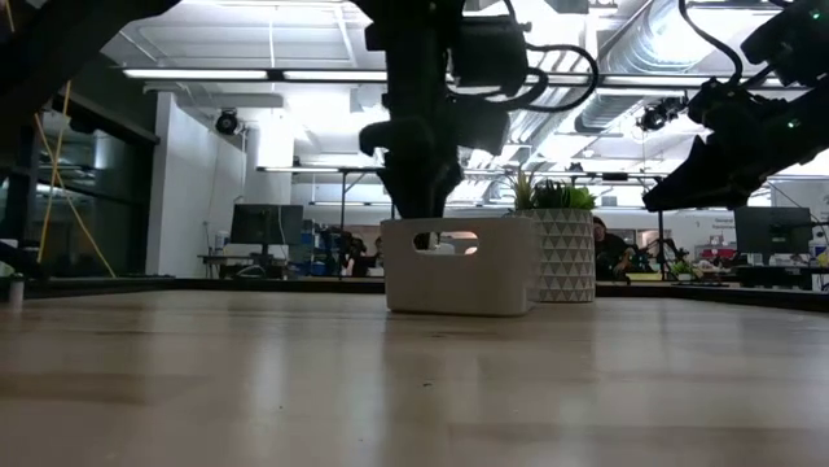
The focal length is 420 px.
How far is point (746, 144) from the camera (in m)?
0.35
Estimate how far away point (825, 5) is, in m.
0.38
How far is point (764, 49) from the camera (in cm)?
40.8
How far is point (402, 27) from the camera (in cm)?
38.7
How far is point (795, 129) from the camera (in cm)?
38.5
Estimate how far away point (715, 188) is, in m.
0.40
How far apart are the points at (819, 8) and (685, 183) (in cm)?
18.1
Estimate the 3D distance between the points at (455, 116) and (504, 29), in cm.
10.2
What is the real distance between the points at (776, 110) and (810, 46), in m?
0.06
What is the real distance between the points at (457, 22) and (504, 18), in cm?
4.9
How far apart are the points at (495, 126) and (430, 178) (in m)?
0.07
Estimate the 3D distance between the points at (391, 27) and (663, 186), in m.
0.32
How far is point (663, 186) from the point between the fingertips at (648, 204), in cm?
3.3
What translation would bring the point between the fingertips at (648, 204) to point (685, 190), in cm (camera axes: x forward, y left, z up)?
-4.4, -1.4, 1.1
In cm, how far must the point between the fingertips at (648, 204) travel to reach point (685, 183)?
4.8
